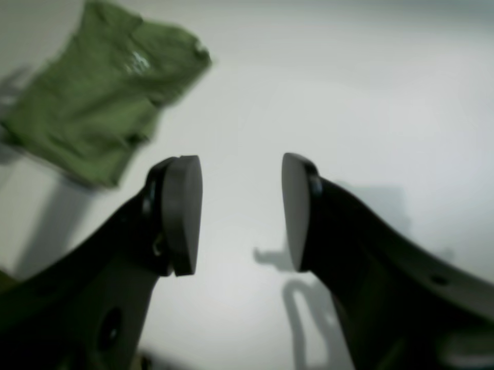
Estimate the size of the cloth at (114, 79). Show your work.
Physical size ≈ 21.5 cm
Edges: (55, 163), (155, 23)
Size in pixels = √((155 - 55)² + (163 - 23)²) = 172 px
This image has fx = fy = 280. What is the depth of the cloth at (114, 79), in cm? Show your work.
Distance from the camera = focal length × physical size / size in pixels = 280 × 21.5 / 172 = 35.0 cm
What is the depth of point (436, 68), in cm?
33.3
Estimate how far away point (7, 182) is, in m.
0.357
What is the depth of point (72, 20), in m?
0.405
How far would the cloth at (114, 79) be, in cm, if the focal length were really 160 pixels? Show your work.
Distance from the camera = focal length × physical size / size in pixels = 160 × 21.5 / 172 = 20.0 cm
